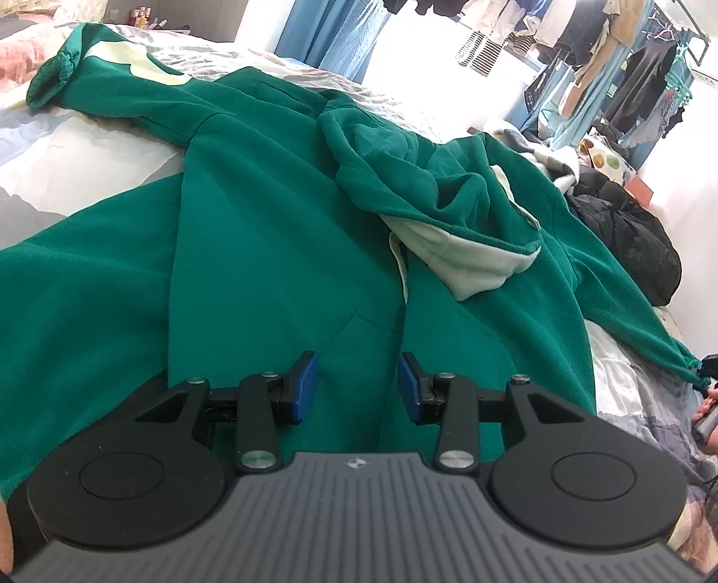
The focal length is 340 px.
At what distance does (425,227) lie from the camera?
242 millimetres

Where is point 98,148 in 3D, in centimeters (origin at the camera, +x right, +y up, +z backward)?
(-27.8, 14.1, -25.4)

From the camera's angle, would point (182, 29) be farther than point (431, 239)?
Yes

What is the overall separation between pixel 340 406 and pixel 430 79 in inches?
94.13

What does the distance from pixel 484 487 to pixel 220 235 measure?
0.204 m

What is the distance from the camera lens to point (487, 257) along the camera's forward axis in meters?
0.247

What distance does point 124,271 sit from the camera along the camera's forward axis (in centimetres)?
15.5

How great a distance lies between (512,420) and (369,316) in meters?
0.149

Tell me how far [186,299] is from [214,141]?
0.184 metres

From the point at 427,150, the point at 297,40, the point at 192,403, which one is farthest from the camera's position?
the point at 297,40

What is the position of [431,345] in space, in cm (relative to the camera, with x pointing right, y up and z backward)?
(4.5, -4.0, -21.1)

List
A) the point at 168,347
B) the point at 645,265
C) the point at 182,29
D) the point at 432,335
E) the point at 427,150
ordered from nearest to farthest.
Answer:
the point at 168,347 < the point at 432,335 < the point at 427,150 < the point at 645,265 < the point at 182,29

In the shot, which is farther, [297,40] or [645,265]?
[297,40]

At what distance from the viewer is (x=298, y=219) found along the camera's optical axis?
0.818 feet

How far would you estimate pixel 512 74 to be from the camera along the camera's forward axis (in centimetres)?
188.7

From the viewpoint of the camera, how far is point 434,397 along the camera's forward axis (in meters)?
0.103

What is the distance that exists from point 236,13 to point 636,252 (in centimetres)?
164.9

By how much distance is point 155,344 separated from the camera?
147mm

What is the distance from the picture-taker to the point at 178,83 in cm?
35.9

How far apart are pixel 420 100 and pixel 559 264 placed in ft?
7.256

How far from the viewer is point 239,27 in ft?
3.536

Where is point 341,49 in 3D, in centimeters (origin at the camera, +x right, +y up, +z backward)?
(-8.4, 104.7, -124.6)

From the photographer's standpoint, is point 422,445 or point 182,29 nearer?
point 422,445
